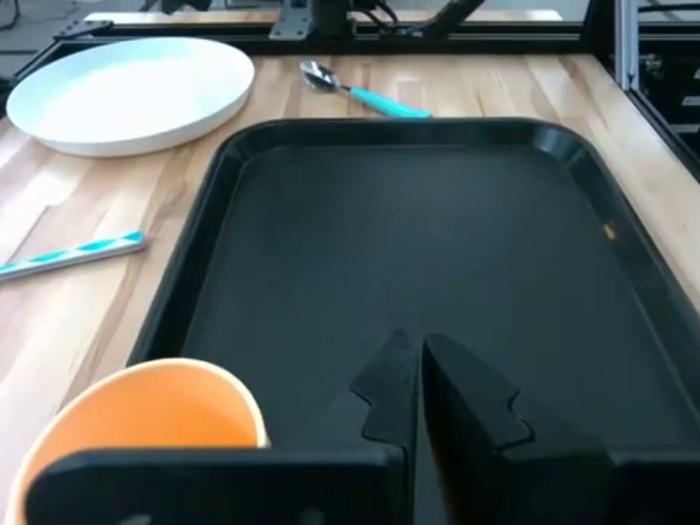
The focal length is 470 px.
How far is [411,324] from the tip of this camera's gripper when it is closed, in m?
0.226

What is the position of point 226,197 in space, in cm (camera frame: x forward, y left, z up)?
(43.2, 11.0, 5.8)

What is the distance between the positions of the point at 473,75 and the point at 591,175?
0.251 metres

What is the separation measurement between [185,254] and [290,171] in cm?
15.2

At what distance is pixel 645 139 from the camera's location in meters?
0.471

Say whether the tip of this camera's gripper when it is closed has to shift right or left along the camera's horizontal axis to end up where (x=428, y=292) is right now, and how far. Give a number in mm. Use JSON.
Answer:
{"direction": "right", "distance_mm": 43}

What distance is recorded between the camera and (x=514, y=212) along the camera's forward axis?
411mm

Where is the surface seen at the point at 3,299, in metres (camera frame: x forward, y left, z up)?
(0.367, 0.260, -0.028)

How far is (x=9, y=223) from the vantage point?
432 millimetres

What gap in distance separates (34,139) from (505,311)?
492mm

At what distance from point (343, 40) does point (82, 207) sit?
400 mm

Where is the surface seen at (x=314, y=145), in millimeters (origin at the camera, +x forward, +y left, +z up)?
(497, 36, 122)

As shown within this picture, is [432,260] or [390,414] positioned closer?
[390,414]

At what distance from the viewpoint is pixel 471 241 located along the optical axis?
389 mm

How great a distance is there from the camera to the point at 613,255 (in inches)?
14.47

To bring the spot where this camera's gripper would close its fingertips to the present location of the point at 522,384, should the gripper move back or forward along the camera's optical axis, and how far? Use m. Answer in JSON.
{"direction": "forward", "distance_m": 0.184}

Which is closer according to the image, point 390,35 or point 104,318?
point 104,318

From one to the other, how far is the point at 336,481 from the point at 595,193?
44.0cm

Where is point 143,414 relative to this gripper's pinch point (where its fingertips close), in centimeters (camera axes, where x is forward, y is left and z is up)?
(11.6, 11.2, -5.1)

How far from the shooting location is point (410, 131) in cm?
48.8

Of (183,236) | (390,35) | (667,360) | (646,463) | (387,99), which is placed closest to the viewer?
(646,463)

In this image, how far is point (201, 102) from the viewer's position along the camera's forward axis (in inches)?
22.74

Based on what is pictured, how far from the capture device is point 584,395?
0.934ft

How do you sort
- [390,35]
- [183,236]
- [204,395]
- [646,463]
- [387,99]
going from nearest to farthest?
[646,463]
[204,395]
[183,236]
[387,99]
[390,35]

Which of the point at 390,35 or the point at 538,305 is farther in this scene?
the point at 390,35

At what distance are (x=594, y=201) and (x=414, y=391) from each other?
0.399 m

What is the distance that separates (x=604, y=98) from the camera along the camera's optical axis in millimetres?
543
